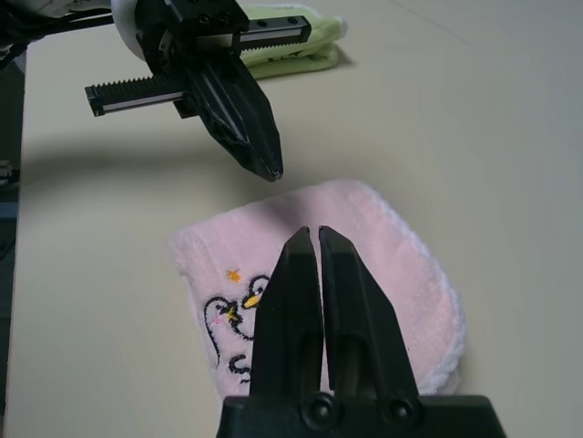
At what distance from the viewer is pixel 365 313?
8.7 cm

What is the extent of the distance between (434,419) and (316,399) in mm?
20

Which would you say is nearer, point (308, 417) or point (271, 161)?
point (308, 417)

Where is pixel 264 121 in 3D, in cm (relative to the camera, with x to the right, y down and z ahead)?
(-1.2, -5.3, 19.7)

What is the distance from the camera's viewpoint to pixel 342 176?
31.7cm

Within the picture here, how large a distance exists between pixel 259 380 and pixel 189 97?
0.196m

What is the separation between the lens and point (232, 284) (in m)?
0.251

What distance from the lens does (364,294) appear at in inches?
3.65

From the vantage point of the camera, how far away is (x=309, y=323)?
8.5cm

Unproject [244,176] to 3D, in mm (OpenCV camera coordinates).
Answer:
(-38, -38, 323)

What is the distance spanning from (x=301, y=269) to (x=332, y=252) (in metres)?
0.013

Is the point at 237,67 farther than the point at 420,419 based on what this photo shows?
Yes

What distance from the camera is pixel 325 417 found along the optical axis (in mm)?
61

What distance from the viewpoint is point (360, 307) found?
89mm

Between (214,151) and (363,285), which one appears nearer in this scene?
(363,285)

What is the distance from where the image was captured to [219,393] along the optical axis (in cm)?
20.6

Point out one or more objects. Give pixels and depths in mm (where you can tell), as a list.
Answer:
- penguin motif (231,315): 237 mm
- towel (397,265)
